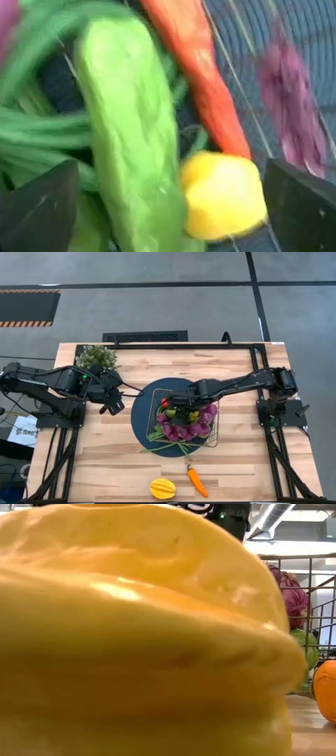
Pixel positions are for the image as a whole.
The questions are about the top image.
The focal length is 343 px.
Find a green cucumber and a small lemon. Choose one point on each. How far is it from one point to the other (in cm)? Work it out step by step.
Green cucumber: at (133, 162), depth ≈ 15.3 cm
Small lemon: at (222, 194), depth ≈ 16.9 cm
Difference in the image plane ≈ 4.7 cm
Depth difference = 16.9 - 15.3 = 1.6 cm
Distance = √(difference in the image plane² + depth difference²) = √(4.7² + 1.6²) = 5.0 cm
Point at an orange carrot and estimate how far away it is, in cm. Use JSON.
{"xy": [180, 25], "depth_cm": 17.6}
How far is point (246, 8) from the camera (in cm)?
22.0
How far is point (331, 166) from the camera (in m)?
0.23
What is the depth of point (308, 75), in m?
0.22
